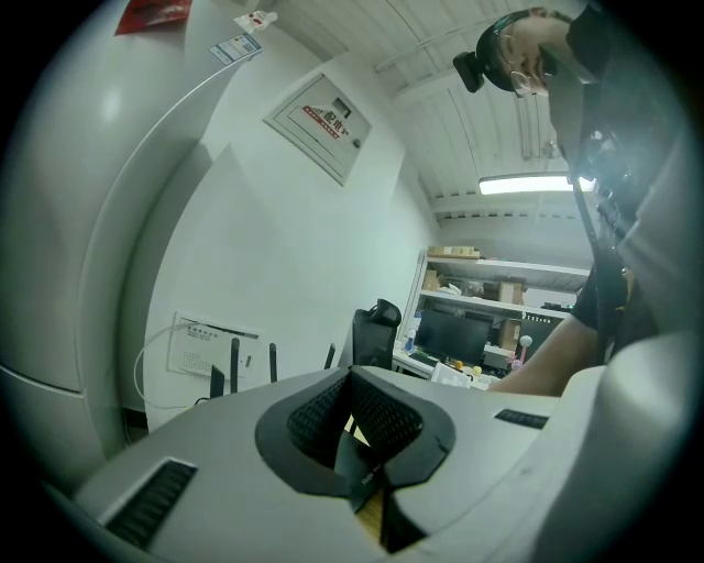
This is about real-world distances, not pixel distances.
- point-to-point distance the spot at [391, 192]–the spot at [417, 302]: 50 inches
- point-to-point distance the spot at [311, 295]–the spot at [367, 275]: 16 inches
- point-to-point distance the spot at [460, 322]–the spot at [350, 345]: 39 inches
- range to the spot at [417, 302]: 73 inches
- closest to lens, the spot at [311, 295] or the spot at [433, 283]: the spot at [311, 295]
- the spot at [391, 192] depth value: 43 inches
